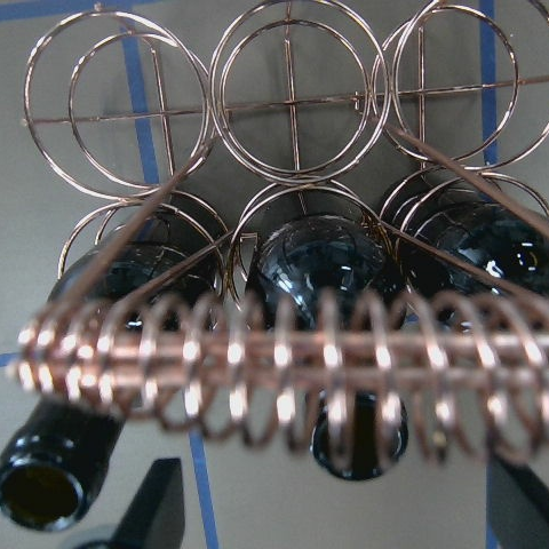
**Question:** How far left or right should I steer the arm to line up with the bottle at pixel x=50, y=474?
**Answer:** 7.5 centimeters to the left

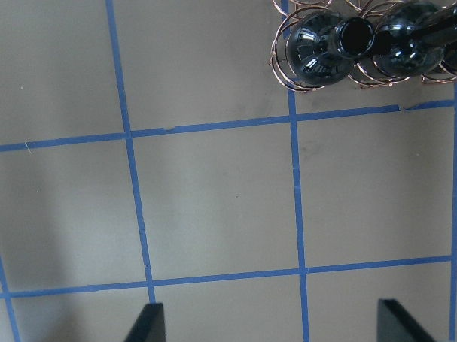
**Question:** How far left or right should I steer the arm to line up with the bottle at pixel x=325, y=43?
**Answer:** 6.0 centimeters to the right

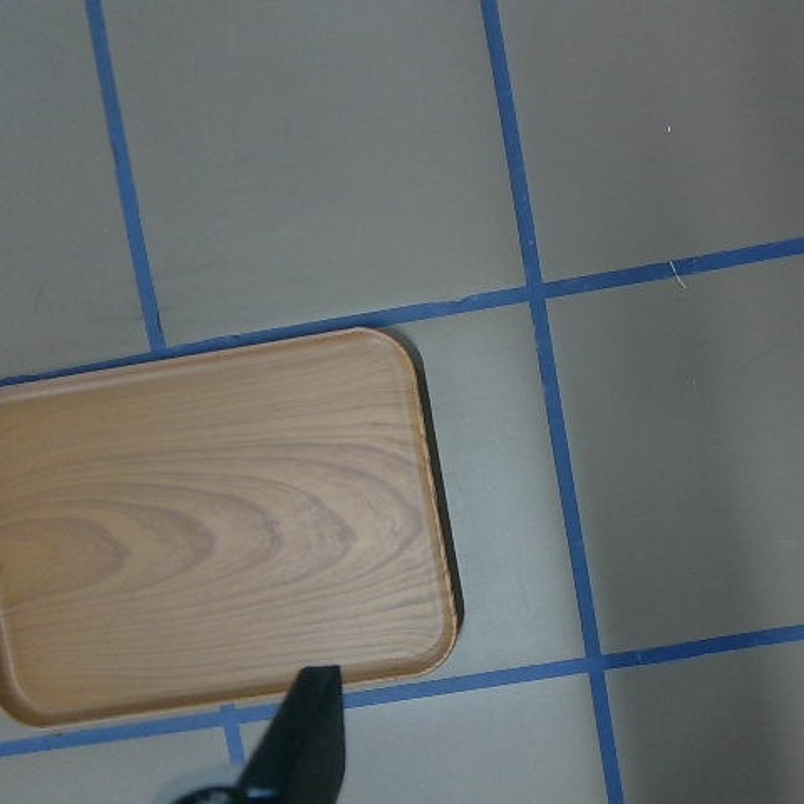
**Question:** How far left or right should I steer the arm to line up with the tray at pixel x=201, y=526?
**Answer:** 21.6 centimeters to the left

